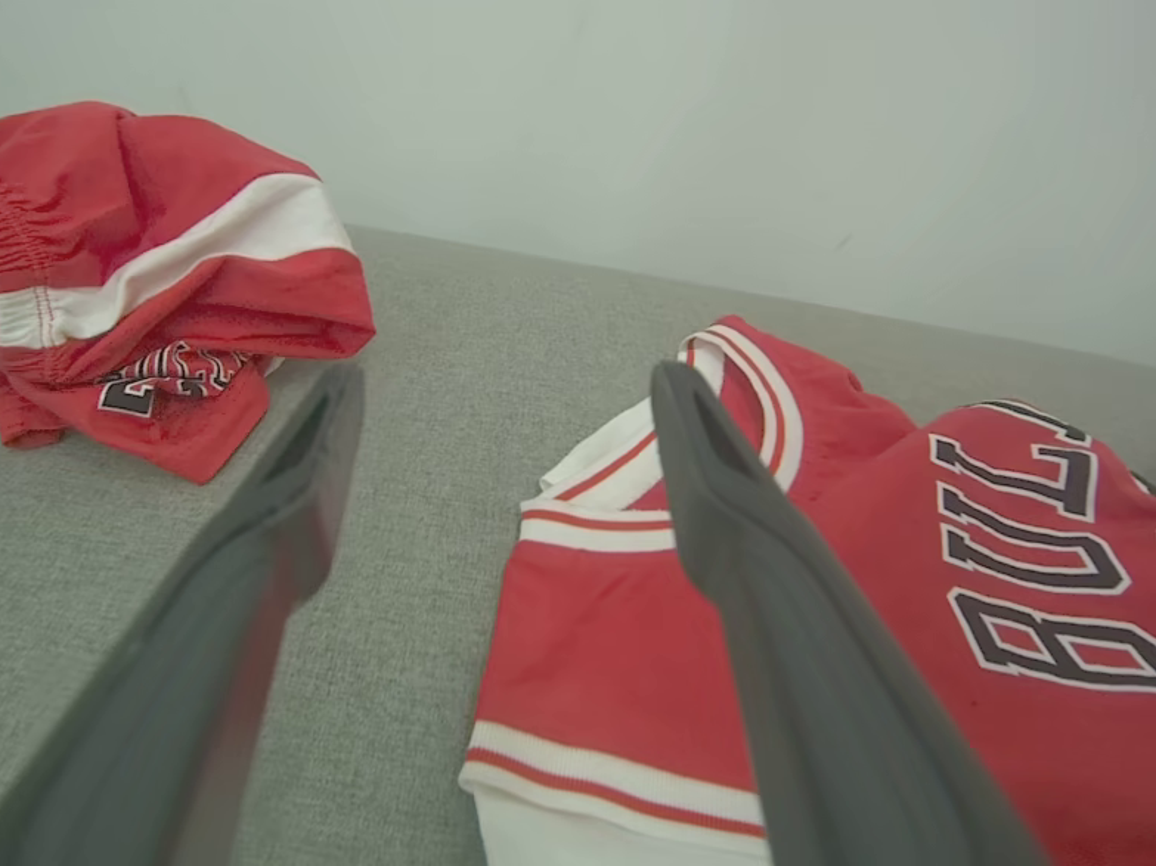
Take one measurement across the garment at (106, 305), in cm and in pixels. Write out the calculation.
Actual span ≈ 11.6 cm
Edges: (82, 431), (144, 117)
Apparent span = √((144 − 82)² + (431 − 117)²) = 320 px
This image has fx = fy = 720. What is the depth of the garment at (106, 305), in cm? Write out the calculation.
Distance = focal length × actual span / apparent span = 720 × 11.6 / 320 = 26.1 cm
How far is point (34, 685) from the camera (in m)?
0.19
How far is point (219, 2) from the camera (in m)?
0.57
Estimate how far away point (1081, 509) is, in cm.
24.6
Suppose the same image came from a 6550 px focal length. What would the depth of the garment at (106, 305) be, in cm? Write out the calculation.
Distance = focal length × actual span / apparent span = 6550 × 11.6 / 320 = 237.4 cm
